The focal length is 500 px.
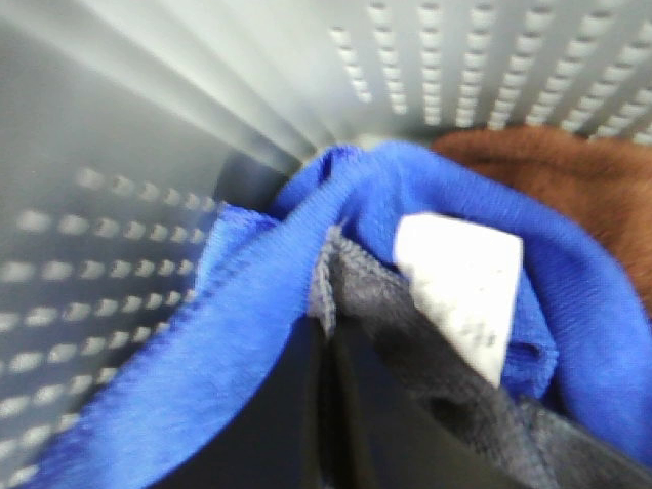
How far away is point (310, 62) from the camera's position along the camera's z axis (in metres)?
0.130

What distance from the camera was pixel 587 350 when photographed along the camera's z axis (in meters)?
0.127

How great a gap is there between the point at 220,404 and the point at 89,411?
33 millimetres

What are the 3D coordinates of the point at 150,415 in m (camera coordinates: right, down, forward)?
(-0.045, 0.044, 0.133)

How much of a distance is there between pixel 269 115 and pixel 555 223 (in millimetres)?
86

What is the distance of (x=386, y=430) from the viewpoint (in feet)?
0.244

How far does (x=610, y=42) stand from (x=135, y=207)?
109 mm

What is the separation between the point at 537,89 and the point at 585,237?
0.040 m

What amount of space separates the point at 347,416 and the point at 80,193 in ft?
0.227

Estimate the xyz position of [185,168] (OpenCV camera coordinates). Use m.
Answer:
(-0.038, -0.020, 0.135)

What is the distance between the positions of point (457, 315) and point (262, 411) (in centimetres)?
6.2

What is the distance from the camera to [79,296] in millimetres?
115

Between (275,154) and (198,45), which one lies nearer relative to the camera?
(198,45)

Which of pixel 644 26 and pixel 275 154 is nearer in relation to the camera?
pixel 644 26

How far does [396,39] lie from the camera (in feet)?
0.375

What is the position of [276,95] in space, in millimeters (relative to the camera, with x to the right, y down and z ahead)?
(-14, -43, 144)

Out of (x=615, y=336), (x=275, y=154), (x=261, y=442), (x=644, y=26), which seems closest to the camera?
(x=261, y=442)

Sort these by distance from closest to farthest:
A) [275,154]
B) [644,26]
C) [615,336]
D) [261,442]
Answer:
[261,442]
[644,26]
[615,336]
[275,154]

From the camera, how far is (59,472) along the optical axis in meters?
0.124

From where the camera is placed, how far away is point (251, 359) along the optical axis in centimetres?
13.1

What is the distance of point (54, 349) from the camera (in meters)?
0.114

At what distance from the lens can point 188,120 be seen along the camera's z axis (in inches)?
4.97
